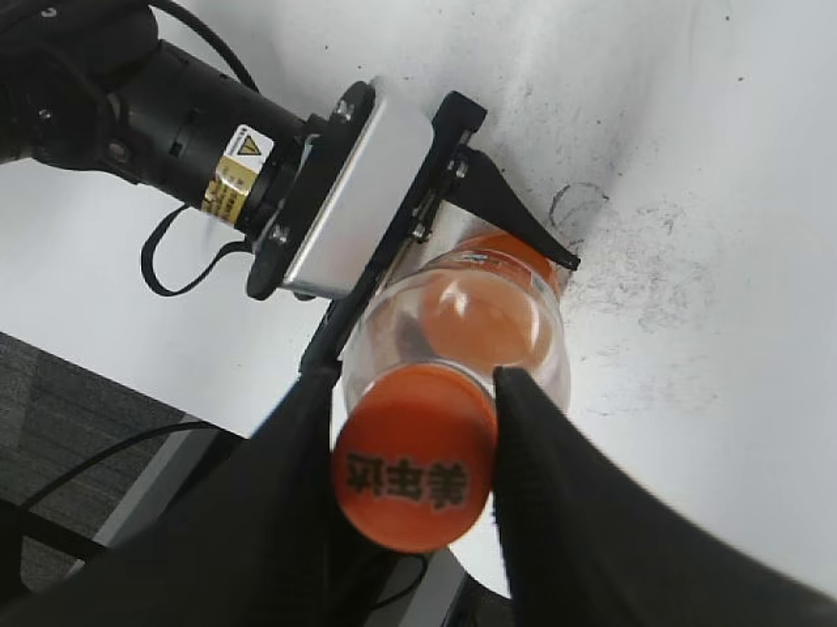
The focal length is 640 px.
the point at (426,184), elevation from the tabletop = 2.8 inches
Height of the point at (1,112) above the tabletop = 5.5 inches
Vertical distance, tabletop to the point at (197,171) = 4.2 inches
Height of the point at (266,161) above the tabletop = 4.0 inches
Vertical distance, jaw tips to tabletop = 8.8 inches
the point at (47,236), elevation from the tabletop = 0.0 inches
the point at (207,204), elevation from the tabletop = 3.9 inches
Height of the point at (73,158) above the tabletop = 4.6 inches
